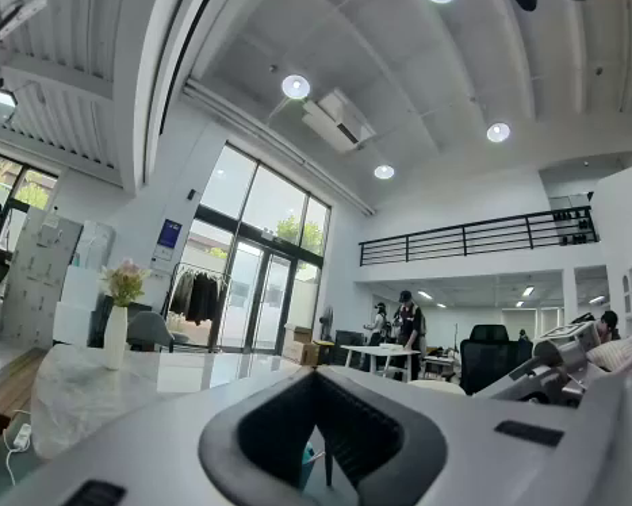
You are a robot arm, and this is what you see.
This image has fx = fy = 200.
Q: 6 m — is the spot at 219,310 closer than that to the camera?
A: Yes.
Q: Give the depth of the spot at 279,144 relative to the camera. [m]
A: 4.50 m.
Q: Looking at this photo, what's the depth of the spot at 472,187? [m]
A: 4.60 m.
Q: please estimate depth for the spot at 252,223
[m]
A: 4.47 m.
Q: What's the depth of the spot at 378,133 in this frame? [m]
A: 5.09 m.
Q: what depth is the spot at 410,111 at
[m]
A: 4.32 m.
Q: Check: the spot at 274,236 nearer than 3 m to camera?
A: No.
Q: Could you tell me how far apart the spot at 472,187 and the spot at 378,133 really are? [m]
A: 2.91 m.
